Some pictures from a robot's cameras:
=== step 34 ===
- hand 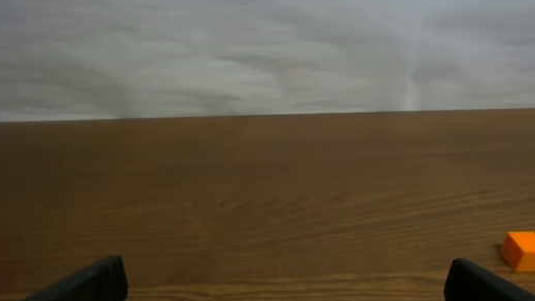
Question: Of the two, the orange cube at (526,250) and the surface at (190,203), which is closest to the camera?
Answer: orange cube at (526,250)

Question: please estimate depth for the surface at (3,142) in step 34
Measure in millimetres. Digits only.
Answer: 570

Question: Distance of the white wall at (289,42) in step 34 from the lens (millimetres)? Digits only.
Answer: 573

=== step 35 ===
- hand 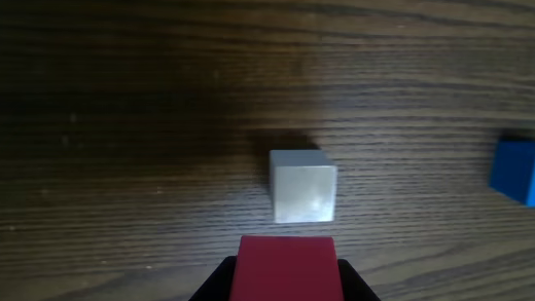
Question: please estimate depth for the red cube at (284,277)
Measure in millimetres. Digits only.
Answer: 79

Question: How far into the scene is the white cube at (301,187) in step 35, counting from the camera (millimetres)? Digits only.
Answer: 141

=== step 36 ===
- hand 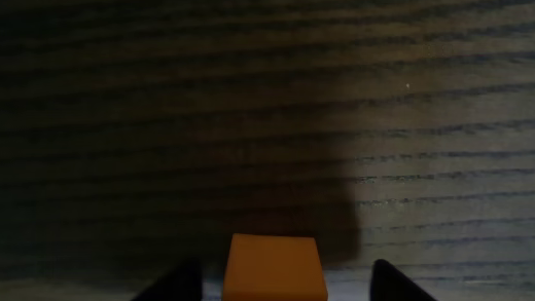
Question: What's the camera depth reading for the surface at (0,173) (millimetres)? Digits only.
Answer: 100

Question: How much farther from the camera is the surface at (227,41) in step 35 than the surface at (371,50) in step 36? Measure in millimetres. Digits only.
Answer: 58

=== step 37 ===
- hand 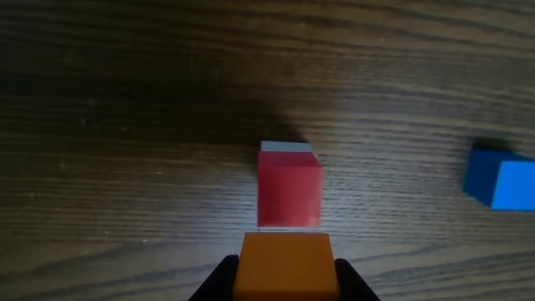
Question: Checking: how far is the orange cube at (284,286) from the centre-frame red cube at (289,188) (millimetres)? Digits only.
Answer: 50

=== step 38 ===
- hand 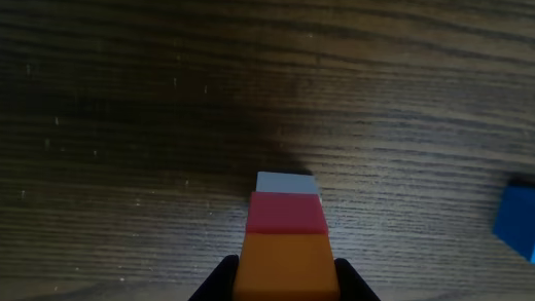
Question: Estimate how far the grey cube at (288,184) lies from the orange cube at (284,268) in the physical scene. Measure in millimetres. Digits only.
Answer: 60

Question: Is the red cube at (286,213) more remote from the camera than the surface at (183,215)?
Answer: Nope

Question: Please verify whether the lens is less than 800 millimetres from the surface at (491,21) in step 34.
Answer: Yep

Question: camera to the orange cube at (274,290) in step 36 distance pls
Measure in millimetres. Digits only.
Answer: 77

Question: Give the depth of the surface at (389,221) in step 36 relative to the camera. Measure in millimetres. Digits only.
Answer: 104

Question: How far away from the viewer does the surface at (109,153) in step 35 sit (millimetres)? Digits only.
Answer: 156

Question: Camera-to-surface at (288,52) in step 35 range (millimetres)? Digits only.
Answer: 150

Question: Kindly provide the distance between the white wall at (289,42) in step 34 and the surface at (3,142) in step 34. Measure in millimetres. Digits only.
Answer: 507

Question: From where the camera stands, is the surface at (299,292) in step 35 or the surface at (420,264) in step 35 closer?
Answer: surface at (299,292) in step 35

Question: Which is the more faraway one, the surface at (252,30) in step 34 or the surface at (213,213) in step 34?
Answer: surface at (252,30) in step 34

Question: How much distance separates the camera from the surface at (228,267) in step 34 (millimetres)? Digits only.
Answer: 321

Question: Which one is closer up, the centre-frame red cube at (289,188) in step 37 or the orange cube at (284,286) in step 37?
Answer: orange cube

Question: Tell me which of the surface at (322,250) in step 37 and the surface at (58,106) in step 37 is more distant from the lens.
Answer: surface at (58,106) in step 37

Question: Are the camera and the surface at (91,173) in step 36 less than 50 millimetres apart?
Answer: Nope

